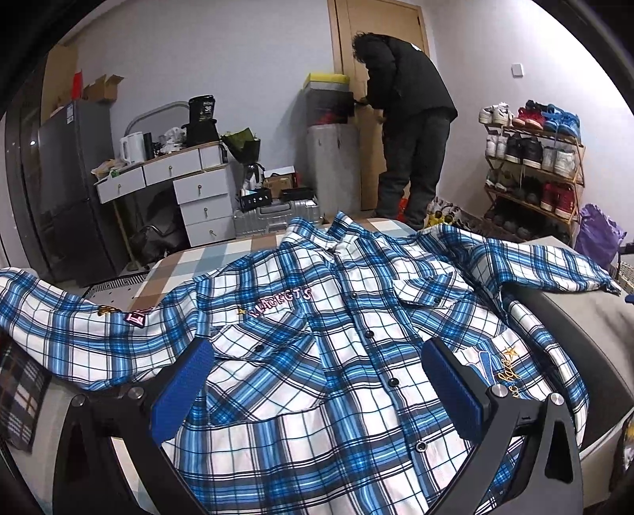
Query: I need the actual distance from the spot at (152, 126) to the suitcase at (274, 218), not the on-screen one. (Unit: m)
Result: Roughly 1.26 m
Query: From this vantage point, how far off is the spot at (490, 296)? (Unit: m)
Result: Roughly 0.30 m
